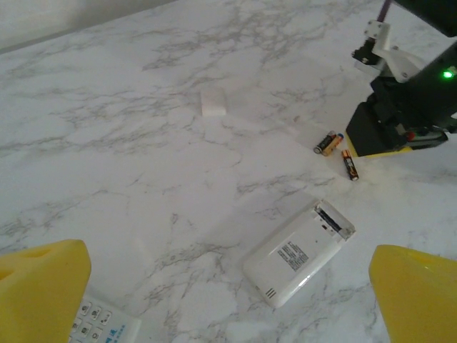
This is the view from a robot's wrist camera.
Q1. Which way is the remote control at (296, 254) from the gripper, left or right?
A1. right

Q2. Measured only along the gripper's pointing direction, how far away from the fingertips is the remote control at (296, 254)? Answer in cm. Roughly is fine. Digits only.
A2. 14

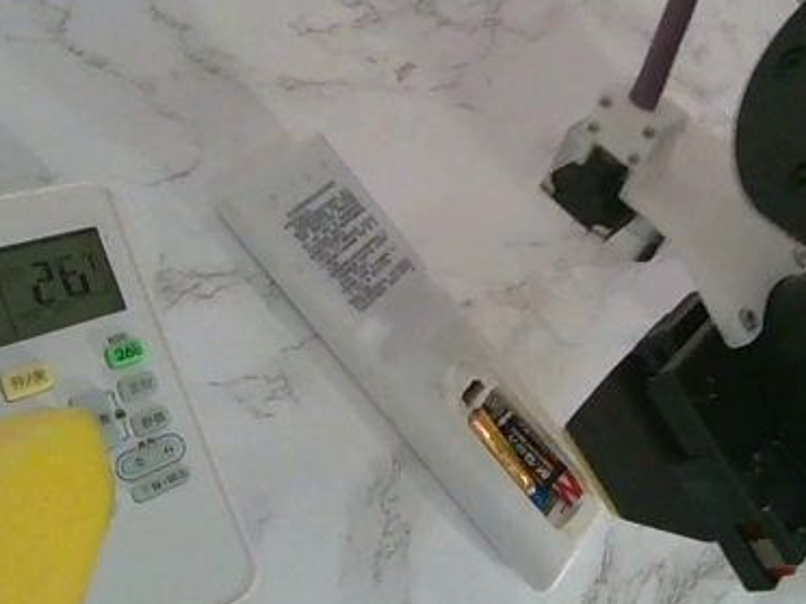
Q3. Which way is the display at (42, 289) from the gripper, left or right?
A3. left

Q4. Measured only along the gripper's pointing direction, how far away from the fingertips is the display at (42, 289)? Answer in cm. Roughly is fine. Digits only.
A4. 12

